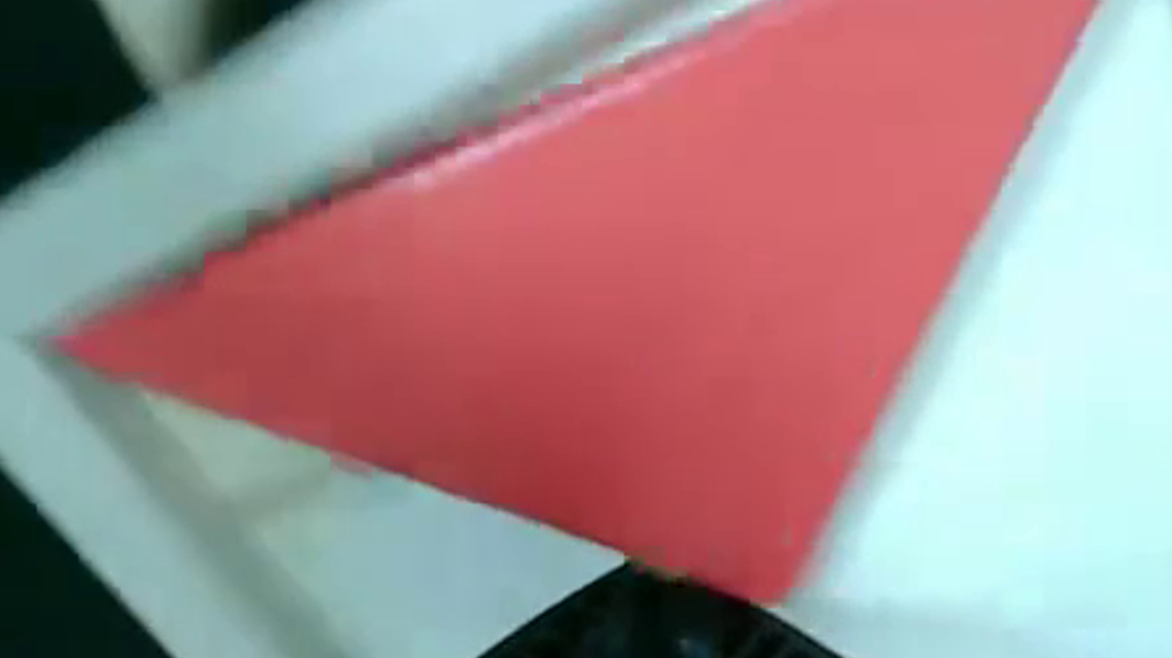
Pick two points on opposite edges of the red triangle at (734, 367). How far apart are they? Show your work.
Physical size ≈ 5.4 cm
Endpoints: (605, 73), (814, 548)
Size in the image = √((814 − 605)² + (548 − 73)²) = 519 px
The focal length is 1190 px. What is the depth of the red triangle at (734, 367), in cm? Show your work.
Depth = focal length × physical size ÷ size in the image = 1190 × 5.4 ÷ 519 = 12.4 cm
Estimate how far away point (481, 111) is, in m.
0.108
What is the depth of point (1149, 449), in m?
0.124
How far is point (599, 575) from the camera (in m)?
0.133
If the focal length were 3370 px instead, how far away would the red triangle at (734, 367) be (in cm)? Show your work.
Depth = focal length × physical size ÷ size in the image = 3370 × 5.4 ÷ 519 = 35.1 cm
